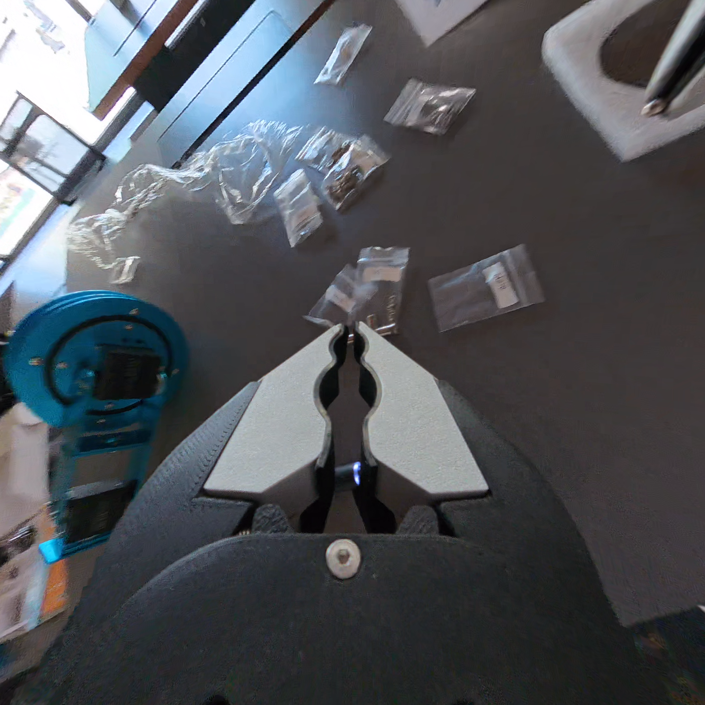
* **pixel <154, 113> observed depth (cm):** 247
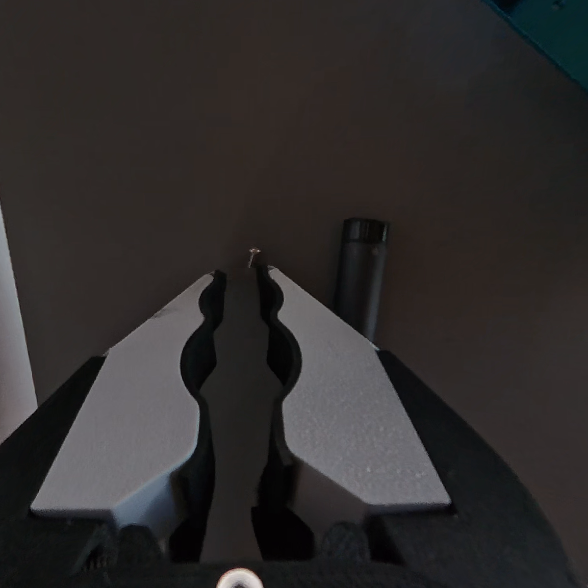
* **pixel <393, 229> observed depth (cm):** 17
